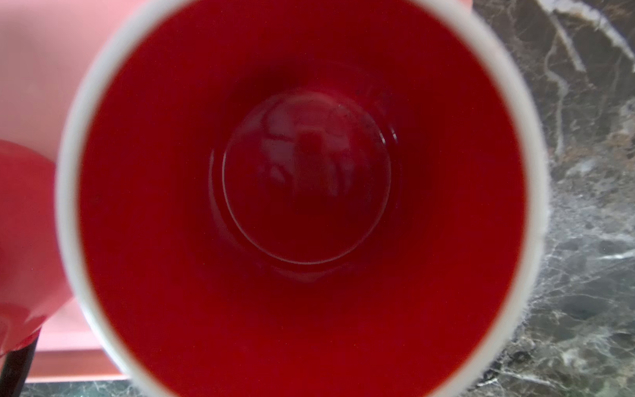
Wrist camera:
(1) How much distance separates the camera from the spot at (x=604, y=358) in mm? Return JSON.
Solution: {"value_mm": 153}
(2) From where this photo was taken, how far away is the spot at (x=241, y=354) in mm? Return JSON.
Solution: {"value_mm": 61}
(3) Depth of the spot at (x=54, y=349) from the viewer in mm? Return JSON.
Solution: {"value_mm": 140}
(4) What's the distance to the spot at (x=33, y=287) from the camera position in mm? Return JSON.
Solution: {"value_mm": 95}
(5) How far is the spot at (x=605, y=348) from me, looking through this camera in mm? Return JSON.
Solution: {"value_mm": 152}
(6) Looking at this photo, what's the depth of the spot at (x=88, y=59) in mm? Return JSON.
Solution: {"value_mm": 111}
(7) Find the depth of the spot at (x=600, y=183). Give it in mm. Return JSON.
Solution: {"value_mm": 132}
